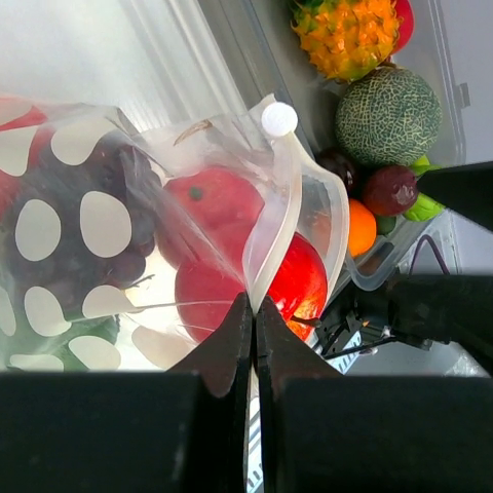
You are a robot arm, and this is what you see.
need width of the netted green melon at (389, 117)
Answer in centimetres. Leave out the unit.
11.8
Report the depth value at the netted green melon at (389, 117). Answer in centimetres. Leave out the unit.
42.8
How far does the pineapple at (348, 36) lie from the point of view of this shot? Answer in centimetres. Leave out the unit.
39.8
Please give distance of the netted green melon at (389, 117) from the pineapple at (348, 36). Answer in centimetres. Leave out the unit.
9.3
